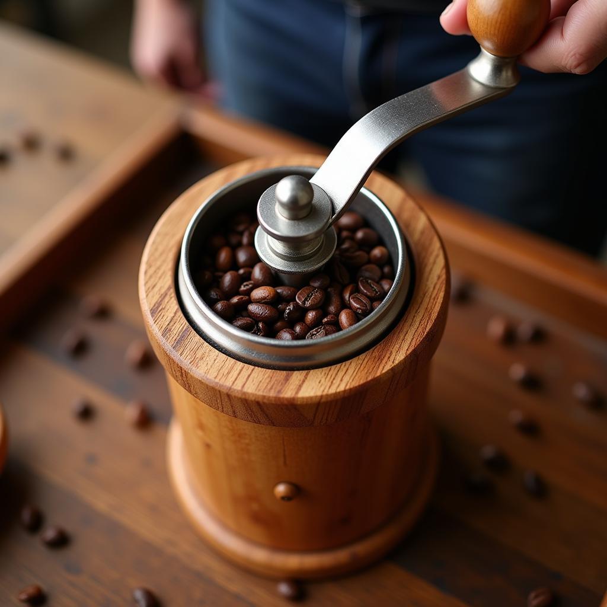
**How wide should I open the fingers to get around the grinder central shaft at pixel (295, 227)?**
25 mm

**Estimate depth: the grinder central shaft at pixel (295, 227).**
353 mm

